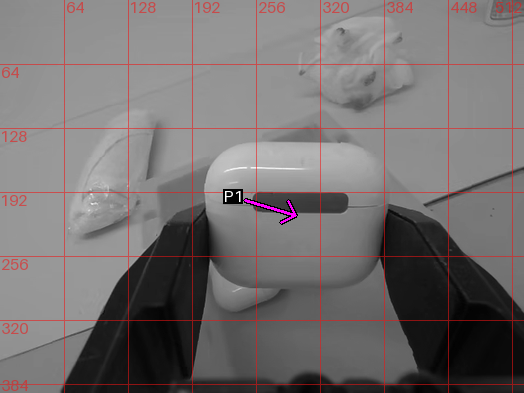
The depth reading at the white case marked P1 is 8.5 cm.
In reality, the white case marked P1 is 4.8 cm wide.
